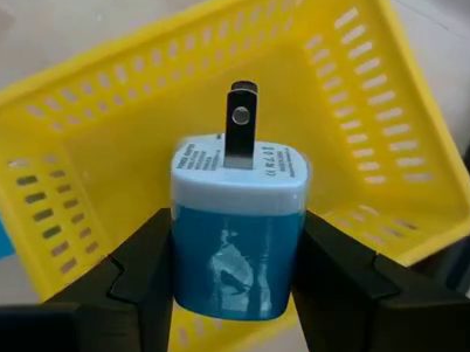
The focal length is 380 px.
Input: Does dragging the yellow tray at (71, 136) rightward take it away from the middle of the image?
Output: No.
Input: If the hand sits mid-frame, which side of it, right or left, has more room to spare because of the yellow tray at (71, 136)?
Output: Right.
